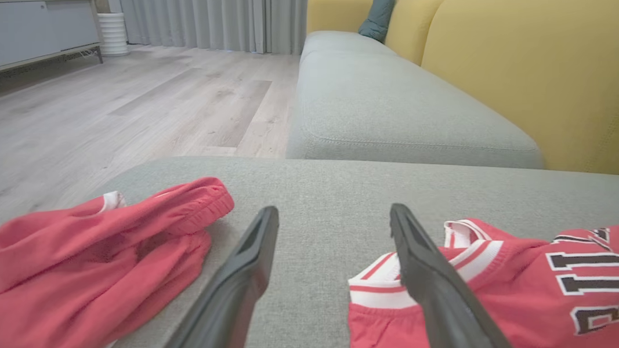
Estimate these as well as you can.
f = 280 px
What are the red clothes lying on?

A grey upholstered sofa seat

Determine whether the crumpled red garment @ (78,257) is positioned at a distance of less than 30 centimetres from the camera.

yep

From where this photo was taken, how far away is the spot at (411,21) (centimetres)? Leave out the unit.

164

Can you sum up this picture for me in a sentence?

Two dark gripper fingers reach over a grey sofa seat with crumpled red clothing lying on either side.

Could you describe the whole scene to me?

A gripper with two dark fingers is held over a grey sofa seat, with a crumpled red garment on the left and a red and white one with dark lettering on the right. Behind them the sofa continues back with yellow back cushions and a dark bluish pillow at the far end. To the left is a light wood-look floor, with a pale cabinet, a white ribbed container and grey curtains in the background.

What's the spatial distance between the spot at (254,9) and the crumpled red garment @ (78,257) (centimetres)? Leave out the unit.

367

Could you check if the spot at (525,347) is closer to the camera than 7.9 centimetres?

nope

